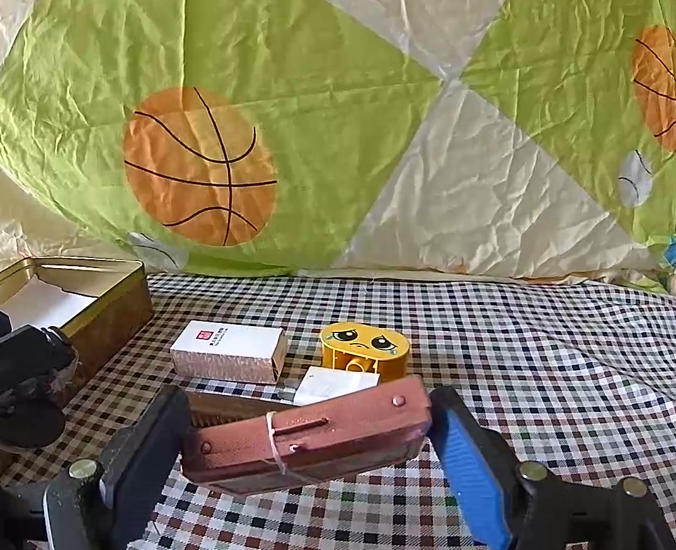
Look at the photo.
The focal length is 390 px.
**Point (x=48, y=369) and point (x=456, y=516): how much farther off is the second one in millimetres?**
39 mm

**Point (x=38, y=421) and point (x=8, y=127): how much farther off is the second one in millimetres?**
183 mm

**Point (x=245, y=427) and point (x=605, y=156): how much farther off is the second one in millimetres?**
242 mm

**Camera distance of point (x=203, y=169) in millimetres?**
343 mm

